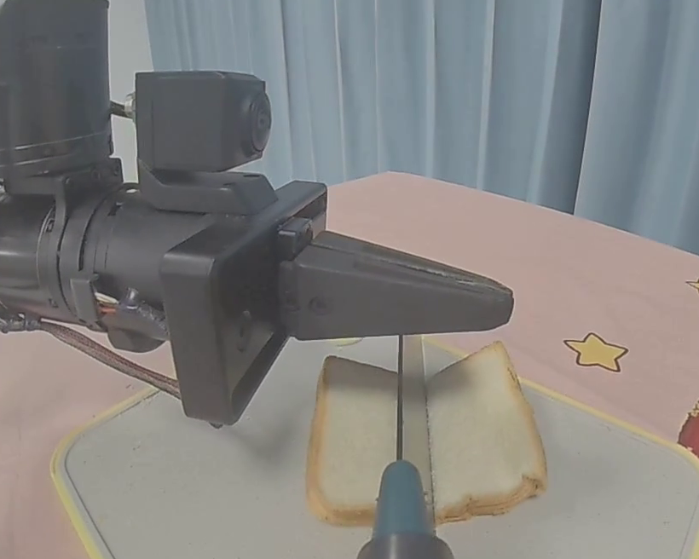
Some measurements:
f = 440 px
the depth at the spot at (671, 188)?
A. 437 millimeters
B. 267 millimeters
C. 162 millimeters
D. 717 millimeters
D

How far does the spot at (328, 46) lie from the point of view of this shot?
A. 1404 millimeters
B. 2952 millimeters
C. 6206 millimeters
A

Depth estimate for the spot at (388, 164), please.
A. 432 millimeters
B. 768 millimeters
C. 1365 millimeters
C

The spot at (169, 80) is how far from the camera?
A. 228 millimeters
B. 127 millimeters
B

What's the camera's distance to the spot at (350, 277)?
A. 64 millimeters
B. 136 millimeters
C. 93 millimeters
B

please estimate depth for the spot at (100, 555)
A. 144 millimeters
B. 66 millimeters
A

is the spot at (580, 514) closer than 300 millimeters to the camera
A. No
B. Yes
B

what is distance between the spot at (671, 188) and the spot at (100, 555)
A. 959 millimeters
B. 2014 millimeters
A

